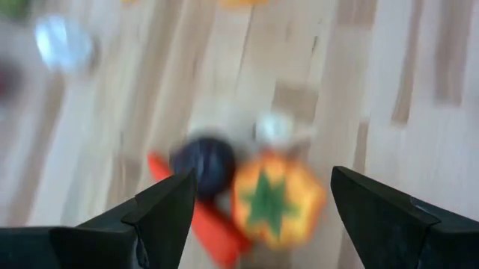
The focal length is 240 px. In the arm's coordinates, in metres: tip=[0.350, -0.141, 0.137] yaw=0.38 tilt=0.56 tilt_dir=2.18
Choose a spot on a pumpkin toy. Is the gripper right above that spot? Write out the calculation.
Pumpkin toy: at (276, 201)
Spot straight below the gripper: (270, 181)
Error right in the picture ≈ 0.005 m
Error up in the picture ≈ -0.015 m
Picture right, in the arm's axes = (cos(yaw), sin(yaw)) = (cos(0.38), sin(0.38)) = (0.929, 0.371)
Picture up, in the arm's axes = (-sin(yaw), cos(yaw)) = (-0.371, 0.929)
Move = error right * picture right + error up * picture up = 0.005 * (0.929, 0.371) + (-0.015) * (-0.371, 0.929) = (0.010, -0.012) m
Goal = tip + move = (0.350, -0.141) + (0.010, -0.012) = (0.360, -0.153) m
Distance to move = sqrt(0.010^2 + (-0.012)^2) = 0.016 m
Lined up (within 0.02 m)? 0.016 < 0.02, so yes
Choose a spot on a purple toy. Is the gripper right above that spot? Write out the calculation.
Purple toy: at (203, 162)
Spot straight below the gripper: (270, 181)
Error right in the picture ≈ -0.055 m
Error up in the picture ≈ 0.016 m
Picture right, in the arm's axes = (cos(yaw), sin(yaw)) = (cos(0.38), sin(0.38)) = (0.929, 0.371)
Picture up, in the arm's axes = (-sin(yaw), cos(yaw)) = (-0.371, 0.929)
Move = error right * picture right + error up * picture up = -0.055 * (0.929, 0.371) + 0.016 * (-0.371, 0.929) = (-0.057, -0.006) m
Goal = tip + move = (0.350, -0.141) + (-0.057, -0.006) = (0.293, -0.147) m
Distance to move = sqrt((-0.057)^2 + (-0.006)^2) = 0.057 m
Lined up (within 0.02 m)? 0.057 >= 0.02, so no
